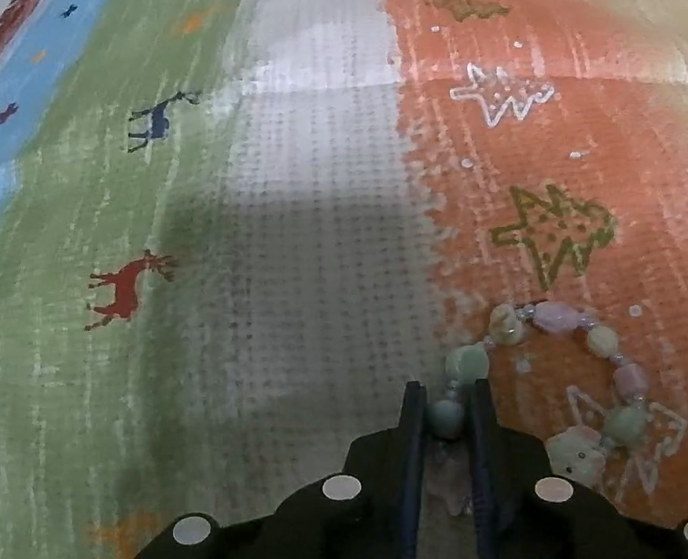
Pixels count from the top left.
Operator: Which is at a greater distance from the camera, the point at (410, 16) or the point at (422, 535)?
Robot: Farther: the point at (410, 16)
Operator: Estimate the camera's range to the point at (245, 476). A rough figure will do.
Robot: I'd say 0.12 metres.
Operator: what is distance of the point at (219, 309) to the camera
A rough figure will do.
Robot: Somewhere near 0.14 metres.
